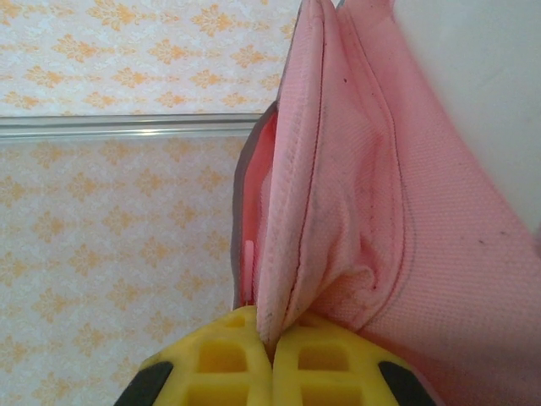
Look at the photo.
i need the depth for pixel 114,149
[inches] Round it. 26 inches.
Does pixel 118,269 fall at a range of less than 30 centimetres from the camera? No.
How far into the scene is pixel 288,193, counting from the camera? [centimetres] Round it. 8 centimetres.
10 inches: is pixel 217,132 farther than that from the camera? Yes.
